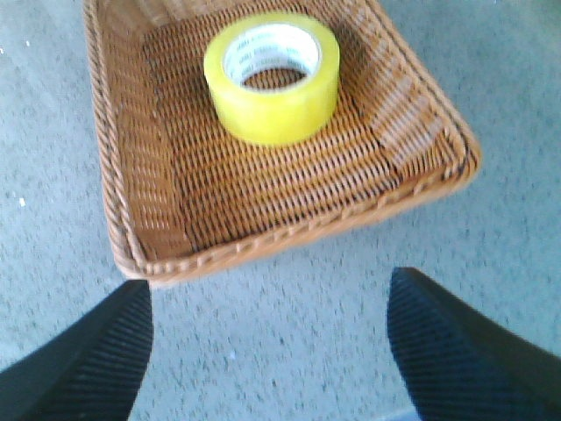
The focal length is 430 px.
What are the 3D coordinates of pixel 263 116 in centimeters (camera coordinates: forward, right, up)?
(32.5, -1.3, 5.7)

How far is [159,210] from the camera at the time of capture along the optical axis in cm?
31.1

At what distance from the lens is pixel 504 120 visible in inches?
14.32

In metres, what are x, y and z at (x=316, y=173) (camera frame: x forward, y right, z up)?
(0.340, 0.029, 0.014)

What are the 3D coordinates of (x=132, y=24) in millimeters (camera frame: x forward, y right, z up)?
(433, -148, 167)

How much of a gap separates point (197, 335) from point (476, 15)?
39.4cm

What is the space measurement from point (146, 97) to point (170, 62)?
5.6 centimetres

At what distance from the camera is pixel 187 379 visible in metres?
0.285

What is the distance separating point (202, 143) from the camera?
1.207ft

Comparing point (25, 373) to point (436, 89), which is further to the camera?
point (436, 89)

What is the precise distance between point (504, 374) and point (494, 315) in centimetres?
25.0

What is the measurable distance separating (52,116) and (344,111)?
0.276m

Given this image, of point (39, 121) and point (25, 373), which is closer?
point (25, 373)

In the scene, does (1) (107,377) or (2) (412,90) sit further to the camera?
(2) (412,90)

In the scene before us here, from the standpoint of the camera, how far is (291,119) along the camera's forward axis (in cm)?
33.1

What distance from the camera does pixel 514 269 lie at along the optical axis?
30.1 centimetres

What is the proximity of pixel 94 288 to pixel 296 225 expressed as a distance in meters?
0.170

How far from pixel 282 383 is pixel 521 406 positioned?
0.235 metres

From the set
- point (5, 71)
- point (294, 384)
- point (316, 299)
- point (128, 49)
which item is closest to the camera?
point (294, 384)

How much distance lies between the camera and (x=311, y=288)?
0.307 m

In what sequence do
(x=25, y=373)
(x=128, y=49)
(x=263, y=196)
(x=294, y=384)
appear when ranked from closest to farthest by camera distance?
(x=25, y=373), (x=294, y=384), (x=263, y=196), (x=128, y=49)

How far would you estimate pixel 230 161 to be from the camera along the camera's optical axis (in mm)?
353

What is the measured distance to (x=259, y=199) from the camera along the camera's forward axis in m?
0.333
